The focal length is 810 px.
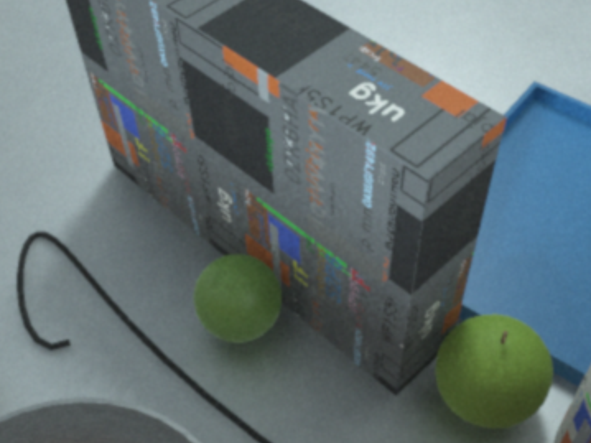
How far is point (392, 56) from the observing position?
41.1 cm

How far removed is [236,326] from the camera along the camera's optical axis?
49.8 cm

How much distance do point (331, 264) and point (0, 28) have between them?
46.3 centimetres

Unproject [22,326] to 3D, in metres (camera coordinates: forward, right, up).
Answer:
(0.546, -0.185, -0.071)

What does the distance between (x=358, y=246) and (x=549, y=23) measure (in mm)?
413

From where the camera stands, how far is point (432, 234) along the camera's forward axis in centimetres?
39.5

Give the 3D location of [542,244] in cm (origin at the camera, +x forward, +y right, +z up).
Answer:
(57.6, 17.4, -1.6)

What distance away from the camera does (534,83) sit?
66.9cm

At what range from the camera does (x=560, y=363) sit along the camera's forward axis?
501 mm

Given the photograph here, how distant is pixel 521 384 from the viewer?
446 millimetres

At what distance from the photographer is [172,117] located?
0.513 metres

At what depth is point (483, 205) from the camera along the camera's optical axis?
425 mm
